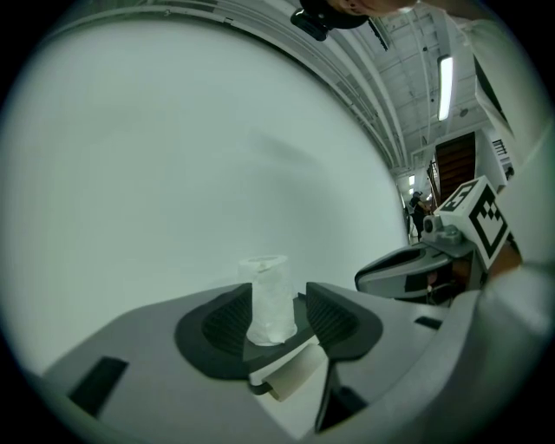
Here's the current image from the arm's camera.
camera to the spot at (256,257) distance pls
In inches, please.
~8.5 inches

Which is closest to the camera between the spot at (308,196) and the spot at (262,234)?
The spot at (262,234)

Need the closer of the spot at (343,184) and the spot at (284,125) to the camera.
The spot at (284,125)

